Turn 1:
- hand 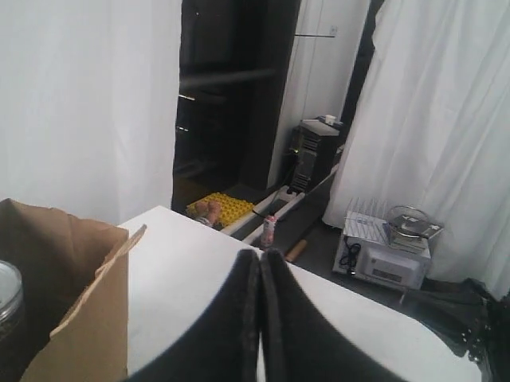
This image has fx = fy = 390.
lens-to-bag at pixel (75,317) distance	312mm.
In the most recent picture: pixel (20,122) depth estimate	697mm.
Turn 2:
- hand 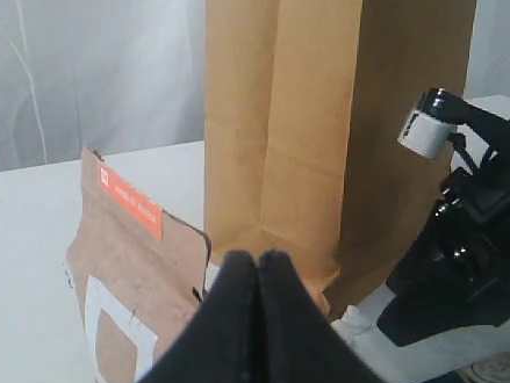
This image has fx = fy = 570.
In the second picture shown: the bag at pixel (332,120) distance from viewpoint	373mm.
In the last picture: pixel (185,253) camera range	243mm.
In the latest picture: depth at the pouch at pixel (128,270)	294mm.
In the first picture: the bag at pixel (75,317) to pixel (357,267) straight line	1917mm.
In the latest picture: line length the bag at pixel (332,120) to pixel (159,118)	520mm.
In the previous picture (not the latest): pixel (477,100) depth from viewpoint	1576mm.
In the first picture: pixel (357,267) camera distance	2063mm.
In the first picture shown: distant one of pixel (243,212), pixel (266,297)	Pixel (243,212).
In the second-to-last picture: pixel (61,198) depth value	812mm.
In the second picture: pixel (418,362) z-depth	416mm.
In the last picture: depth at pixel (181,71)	834mm.
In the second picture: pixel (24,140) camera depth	791mm.
